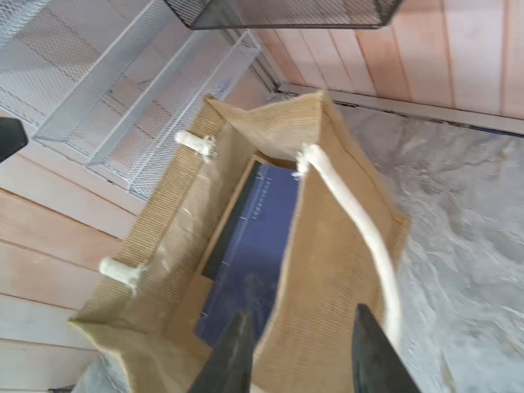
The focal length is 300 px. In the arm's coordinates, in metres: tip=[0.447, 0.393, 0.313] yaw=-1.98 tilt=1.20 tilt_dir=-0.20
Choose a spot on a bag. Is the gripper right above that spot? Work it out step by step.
Bag: pixel (329, 277)
Where the gripper would land: (450, 388)
Error right in the image ≈ -0.050 m
Error up in the image ≈ 0.058 m
Image right, in the arm's axes = (cos(yaw), sin(yaw)) = (cos(-1.98), sin(-1.98)) = (-0.398, -0.917)
Image up, in the arm's axes = (-sin(yaw), cos(yaw)) = (0.917, -0.398)
Move = error right × image right + error up × image up = -0.050 × (-0.398, -0.917) + 0.058 × (0.917, -0.398) = (0.073, 0.023) m
Goal = tip + move = (0.447, 0.393) + (0.073, 0.023) = (0.520, 0.416) m
Distance to move = √(0.073² + 0.023²) = 0.077 m
Lined up (within 0.02 m)? 0.077 ≥ 0.02, so no
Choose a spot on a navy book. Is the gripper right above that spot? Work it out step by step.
Navy book: pixel (243, 265)
Where the gripper would land: (450, 388)
Error right in the image ≈ -0.154 m
Error up in the image ≈ 0.090 m
Image right, in the arm's axes = (cos(yaw), sin(yaw)) = (cos(-1.98), sin(-1.98)) = (-0.398, -0.917)
Image up, in the arm's axes = (-sin(yaw), cos(yaw)) = (0.917, -0.398)
Move = error right × image right + error up × image up = -0.154 × (-0.398, -0.917) + 0.090 × (0.917, -0.398) = (0.144, 0.105) m
Goal = tip + move = (0.447, 0.393) + (0.144, 0.105) = (0.591, 0.498) m
Distance to move = √(0.144² + 0.105²) = 0.178 m
Lined up (within 0.02 m)? 0.178 ≥ 0.02, so no
